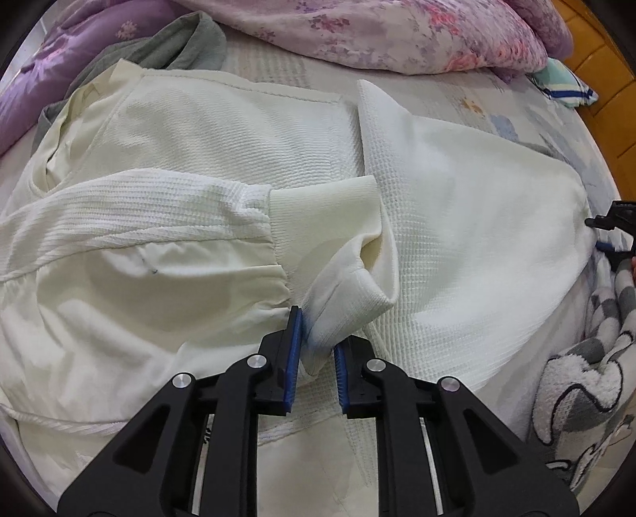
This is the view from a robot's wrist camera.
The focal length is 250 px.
Guess how far the cream sweater at pixel (x=247, y=131) is from the lens. Measure in mm.
Answer: 116 millimetres
I'm wondering how far the point at (x=305, y=345) is from the cream sweater at pixel (x=247, y=131). Measure in mm.
Answer: 111 millimetres
Estimate depth: the point at (x=263, y=210). Measure in mm.
Answer: 102 millimetres
